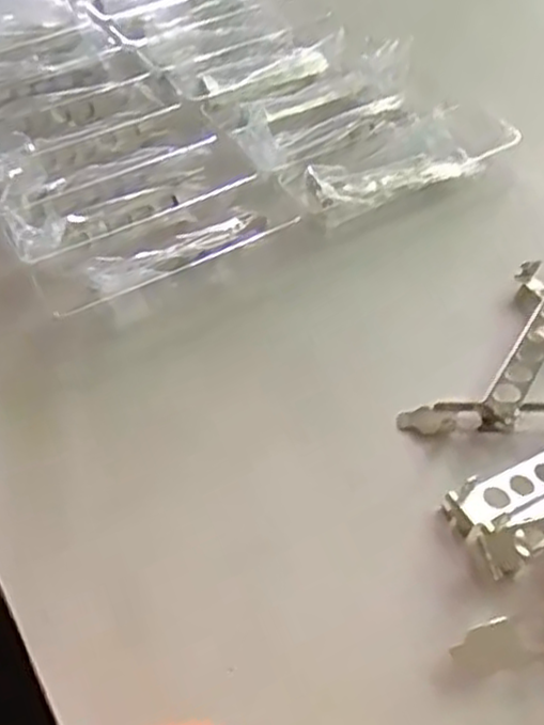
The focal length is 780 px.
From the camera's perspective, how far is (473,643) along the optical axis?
1.072 ft

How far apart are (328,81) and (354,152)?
8.9cm

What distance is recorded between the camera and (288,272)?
1.578ft

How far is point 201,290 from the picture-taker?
46.8cm

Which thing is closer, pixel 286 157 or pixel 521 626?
pixel 521 626

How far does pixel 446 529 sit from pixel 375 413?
75mm

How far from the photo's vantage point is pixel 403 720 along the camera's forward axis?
0.32 m

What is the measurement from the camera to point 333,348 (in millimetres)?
449

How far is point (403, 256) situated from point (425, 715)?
0.27m

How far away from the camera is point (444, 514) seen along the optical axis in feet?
1.22

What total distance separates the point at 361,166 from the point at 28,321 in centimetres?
23.7

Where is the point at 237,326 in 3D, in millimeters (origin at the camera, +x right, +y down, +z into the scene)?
(-20, -22, 456)

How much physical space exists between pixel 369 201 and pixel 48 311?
0.702 feet

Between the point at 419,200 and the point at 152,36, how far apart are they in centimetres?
25.4

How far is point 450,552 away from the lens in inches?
14.16

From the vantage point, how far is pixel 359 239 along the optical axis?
49.9 cm

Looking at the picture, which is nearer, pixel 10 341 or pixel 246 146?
pixel 10 341

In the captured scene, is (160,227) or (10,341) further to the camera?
(160,227)

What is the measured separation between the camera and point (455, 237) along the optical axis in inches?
19.77

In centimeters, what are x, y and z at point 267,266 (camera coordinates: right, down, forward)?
(-0.3, -6.0, 47.9)

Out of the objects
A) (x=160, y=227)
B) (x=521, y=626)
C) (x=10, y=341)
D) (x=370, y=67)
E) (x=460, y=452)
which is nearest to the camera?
(x=521, y=626)

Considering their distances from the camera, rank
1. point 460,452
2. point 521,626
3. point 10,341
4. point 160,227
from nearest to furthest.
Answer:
point 521,626 < point 460,452 < point 10,341 < point 160,227

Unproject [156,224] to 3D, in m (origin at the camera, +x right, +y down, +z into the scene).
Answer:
(-0.072, -0.087, 0.482)
